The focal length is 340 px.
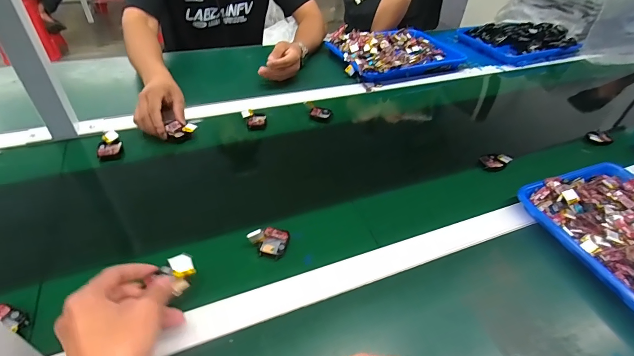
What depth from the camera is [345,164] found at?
5.564ft

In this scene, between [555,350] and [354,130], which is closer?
[555,350]

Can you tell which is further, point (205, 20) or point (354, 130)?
point (354, 130)

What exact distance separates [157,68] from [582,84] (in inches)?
52.01

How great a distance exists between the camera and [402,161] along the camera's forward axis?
164.1cm

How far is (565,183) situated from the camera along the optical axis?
1.733ft

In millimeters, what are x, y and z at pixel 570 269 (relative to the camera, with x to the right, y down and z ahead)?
(353, 127, 473)

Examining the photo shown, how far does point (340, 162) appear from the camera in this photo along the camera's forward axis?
169.8cm

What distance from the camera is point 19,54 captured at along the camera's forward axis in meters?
0.494

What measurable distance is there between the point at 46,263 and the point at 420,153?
4.637ft

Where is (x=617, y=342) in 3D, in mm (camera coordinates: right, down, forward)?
(356, 196, 403)

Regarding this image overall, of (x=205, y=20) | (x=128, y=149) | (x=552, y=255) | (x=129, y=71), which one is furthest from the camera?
(x=205, y=20)

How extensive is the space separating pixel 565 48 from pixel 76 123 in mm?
1309

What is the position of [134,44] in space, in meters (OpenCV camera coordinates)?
(-0.390, -0.286, 0.726)

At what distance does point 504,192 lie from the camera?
0.591 meters

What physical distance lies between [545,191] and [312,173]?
1237 mm

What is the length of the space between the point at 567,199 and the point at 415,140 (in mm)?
1086

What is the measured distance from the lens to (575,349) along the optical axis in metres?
0.387

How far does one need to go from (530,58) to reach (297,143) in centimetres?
98.5

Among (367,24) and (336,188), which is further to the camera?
(336,188)

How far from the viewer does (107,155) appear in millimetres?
566

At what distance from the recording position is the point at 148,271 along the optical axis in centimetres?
36.6

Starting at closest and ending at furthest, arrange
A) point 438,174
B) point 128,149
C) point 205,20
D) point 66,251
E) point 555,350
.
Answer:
point 555,350 < point 128,149 < point 66,251 < point 205,20 < point 438,174
